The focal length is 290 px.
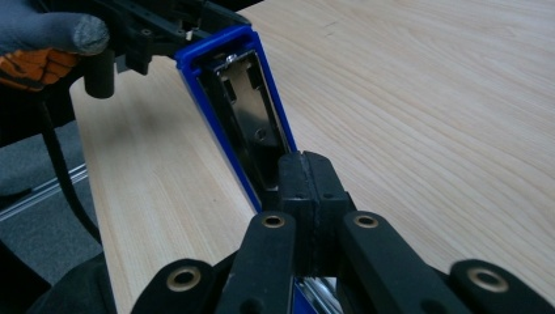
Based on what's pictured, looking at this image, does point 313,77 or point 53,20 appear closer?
point 53,20

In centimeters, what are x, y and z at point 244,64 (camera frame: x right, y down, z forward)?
(-1.1, -3.0, 9.1)

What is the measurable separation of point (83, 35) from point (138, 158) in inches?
4.32

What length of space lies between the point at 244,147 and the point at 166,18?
0.17 metres

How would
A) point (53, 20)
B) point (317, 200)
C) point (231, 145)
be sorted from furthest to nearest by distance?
point (53, 20)
point (231, 145)
point (317, 200)

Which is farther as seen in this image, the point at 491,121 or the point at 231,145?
the point at 491,121

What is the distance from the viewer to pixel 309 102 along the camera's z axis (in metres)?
0.27

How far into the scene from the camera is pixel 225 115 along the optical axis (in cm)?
9.5

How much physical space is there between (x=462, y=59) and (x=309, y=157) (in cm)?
25.6

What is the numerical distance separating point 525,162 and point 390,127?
0.290ft

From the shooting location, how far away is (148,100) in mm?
312

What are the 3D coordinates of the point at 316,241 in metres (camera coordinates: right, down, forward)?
(0.011, 0.023, 0.078)

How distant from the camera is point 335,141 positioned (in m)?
0.23

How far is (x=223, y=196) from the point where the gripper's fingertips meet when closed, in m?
0.11

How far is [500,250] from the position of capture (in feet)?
0.51

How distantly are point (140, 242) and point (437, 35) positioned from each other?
1.136 ft

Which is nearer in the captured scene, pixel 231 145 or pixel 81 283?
pixel 231 145

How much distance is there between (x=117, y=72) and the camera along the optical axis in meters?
0.37

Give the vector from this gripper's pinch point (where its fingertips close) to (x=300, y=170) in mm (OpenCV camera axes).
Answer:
(-1, -2, -21)

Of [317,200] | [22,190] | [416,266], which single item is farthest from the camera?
[22,190]

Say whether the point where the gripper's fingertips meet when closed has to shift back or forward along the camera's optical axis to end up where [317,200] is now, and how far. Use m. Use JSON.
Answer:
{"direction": "back", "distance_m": 0.036}

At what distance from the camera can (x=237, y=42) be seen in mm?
92

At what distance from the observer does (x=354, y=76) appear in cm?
28.0

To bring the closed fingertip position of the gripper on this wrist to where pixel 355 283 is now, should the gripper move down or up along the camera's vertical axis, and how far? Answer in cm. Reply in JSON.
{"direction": "down", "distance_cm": 2.3}

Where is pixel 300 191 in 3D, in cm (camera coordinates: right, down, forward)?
(0.7, 1.0, 8.0)

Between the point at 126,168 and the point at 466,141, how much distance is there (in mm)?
272

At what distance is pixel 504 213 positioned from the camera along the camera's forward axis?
16.7 centimetres
